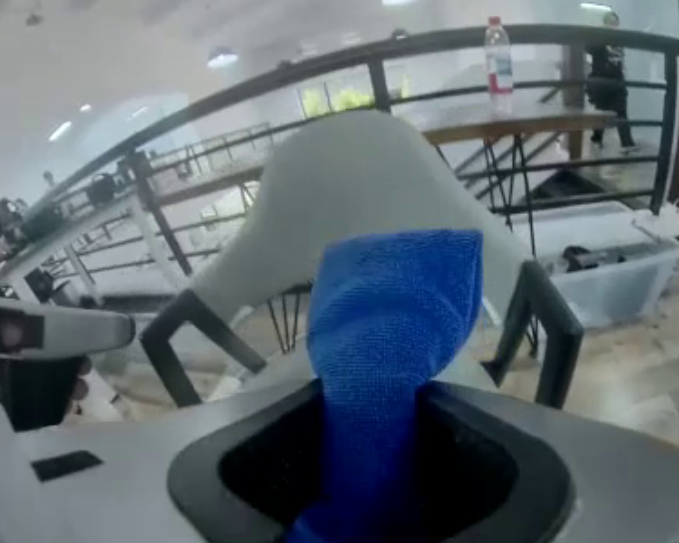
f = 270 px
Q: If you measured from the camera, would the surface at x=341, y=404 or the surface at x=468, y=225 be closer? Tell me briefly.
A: It's the surface at x=341, y=404.
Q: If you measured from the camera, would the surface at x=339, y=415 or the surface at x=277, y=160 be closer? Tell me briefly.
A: It's the surface at x=339, y=415.
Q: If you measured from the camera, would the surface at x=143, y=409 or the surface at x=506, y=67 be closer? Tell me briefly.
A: It's the surface at x=506, y=67.
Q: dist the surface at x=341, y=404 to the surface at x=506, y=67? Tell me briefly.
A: Estimated: 73.7 centimeters.
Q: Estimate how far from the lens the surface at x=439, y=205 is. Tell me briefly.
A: The camera is 37.6 centimeters from the surface at x=439, y=205.
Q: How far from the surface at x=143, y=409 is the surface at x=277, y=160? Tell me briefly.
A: Approximately 117.5 centimeters.
